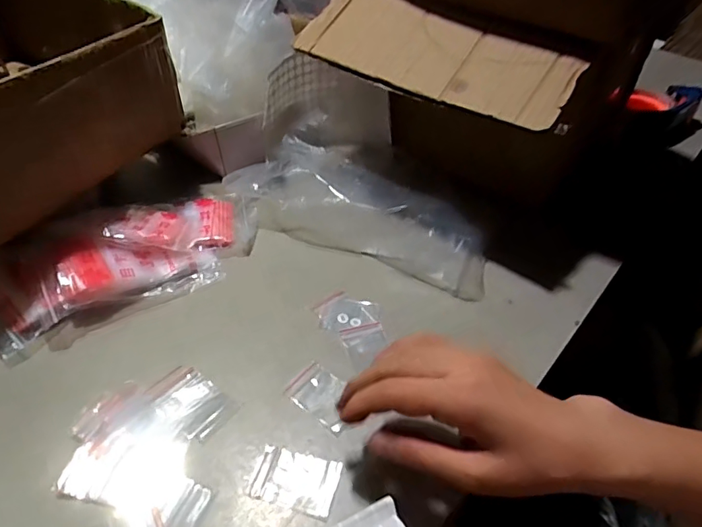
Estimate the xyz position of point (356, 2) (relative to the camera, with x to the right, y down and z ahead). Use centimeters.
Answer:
(0.6, -27.7, 53.4)

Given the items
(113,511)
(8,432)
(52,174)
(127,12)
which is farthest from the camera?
(127,12)

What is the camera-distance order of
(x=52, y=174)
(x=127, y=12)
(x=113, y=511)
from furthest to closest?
(x=127, y=12) > (x=52, y=174) > (x=113, y=511)

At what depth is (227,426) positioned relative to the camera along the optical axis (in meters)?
0.387

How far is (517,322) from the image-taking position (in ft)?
1.576

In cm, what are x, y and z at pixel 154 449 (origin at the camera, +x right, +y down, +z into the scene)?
(-14.8, 13.9, 37.3)

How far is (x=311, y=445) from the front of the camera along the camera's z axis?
1.245ft

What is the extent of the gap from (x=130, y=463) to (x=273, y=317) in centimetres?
16.8

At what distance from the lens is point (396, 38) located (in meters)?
0.510

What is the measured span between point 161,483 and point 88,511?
4.9cm

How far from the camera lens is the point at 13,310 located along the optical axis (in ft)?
1.443

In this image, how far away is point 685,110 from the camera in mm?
703

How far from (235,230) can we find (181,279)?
0.083 metres

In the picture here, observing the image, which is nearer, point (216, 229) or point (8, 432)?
point (8, 432)

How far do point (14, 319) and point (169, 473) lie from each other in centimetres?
20.9

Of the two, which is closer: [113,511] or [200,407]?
[113,511]

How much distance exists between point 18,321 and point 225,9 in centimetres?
35.5

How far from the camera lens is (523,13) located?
17.93 inches

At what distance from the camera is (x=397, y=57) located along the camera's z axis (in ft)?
1.643

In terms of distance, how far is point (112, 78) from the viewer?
0.438 meters

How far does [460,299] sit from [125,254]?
327 millimetres

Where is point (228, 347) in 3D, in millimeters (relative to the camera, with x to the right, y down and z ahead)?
(-109, 74, 442)

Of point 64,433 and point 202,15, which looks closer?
point 64,433
